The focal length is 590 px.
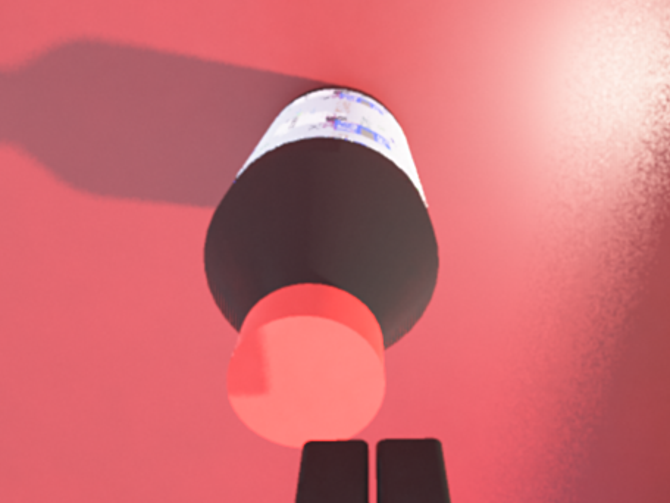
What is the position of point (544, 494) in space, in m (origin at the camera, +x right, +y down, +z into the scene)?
(0.127, 0.148, 0.355)

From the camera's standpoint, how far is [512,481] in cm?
35.2

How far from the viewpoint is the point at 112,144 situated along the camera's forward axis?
11.02 inches

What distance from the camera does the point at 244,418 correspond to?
118 millimetres

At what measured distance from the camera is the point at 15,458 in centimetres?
35.5

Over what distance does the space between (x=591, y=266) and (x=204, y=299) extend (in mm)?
198

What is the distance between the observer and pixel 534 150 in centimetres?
27.2

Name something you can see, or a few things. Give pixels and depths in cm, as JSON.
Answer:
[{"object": "bottle", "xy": [322, 240], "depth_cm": 13.3}]

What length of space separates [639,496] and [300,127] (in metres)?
0.32

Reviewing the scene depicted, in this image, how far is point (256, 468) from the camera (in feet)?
1.16

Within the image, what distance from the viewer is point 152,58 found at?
0.26 meters

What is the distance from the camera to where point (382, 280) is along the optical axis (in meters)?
0.14

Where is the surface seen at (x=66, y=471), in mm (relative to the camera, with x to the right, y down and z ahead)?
(-153, 126, 357)
